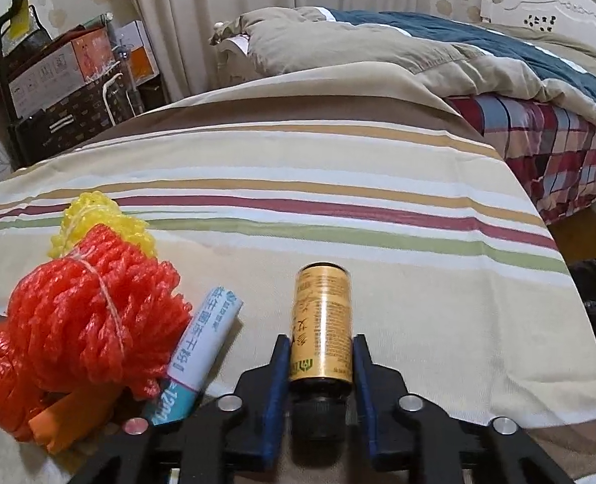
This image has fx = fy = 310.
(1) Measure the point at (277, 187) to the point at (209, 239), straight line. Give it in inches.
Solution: ~2.3 inches.
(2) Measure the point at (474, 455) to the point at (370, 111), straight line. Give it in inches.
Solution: ~10.9 inches.
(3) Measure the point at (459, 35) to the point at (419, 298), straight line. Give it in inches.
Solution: ~25.8 inches.
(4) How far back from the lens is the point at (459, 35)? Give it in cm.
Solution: ~48.7 centimetres.
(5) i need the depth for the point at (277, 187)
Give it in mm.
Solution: ~205 millimetres.
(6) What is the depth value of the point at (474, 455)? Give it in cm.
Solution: ~5.4 centimetres.
